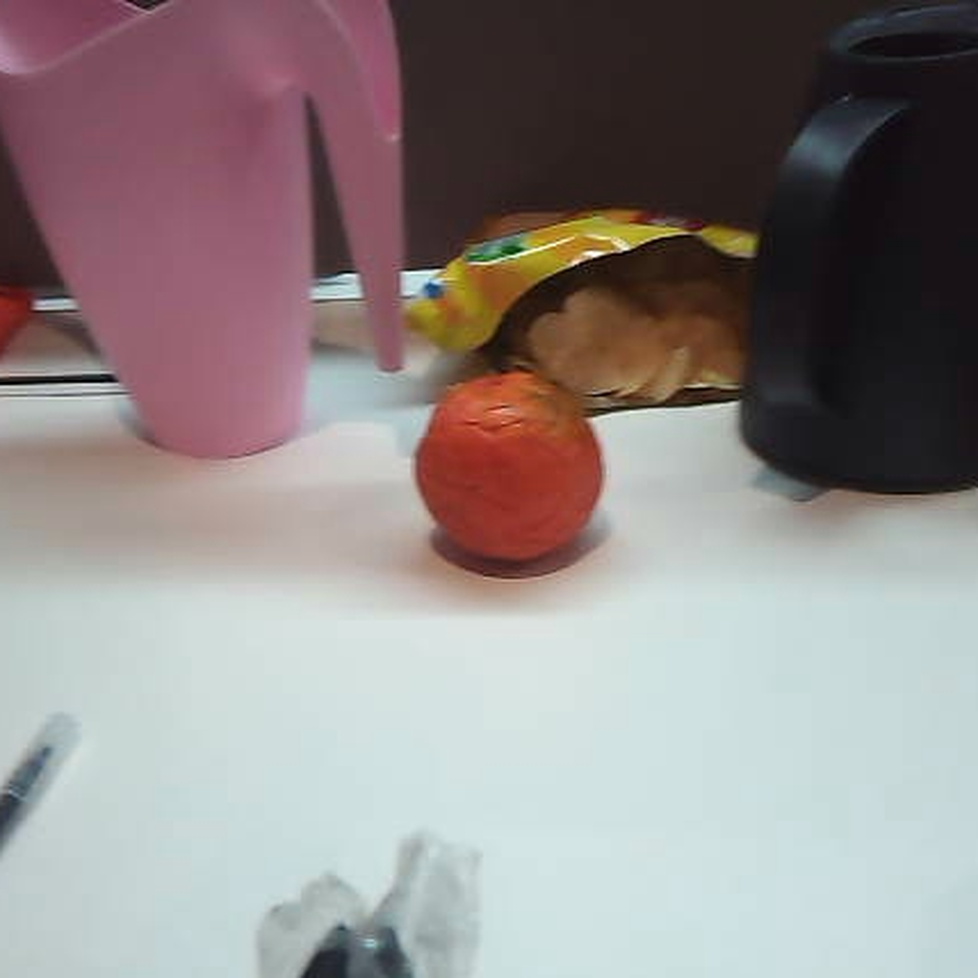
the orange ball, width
7.2 centimeters
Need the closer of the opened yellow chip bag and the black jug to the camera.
the black jug
